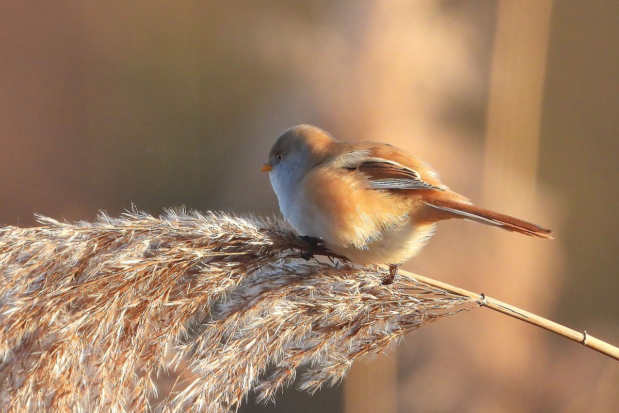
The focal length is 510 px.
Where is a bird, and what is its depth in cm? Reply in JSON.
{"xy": [367, 199], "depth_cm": 23.0}
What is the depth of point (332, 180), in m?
0.237
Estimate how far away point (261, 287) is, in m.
0.205
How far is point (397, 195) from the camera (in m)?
0.231
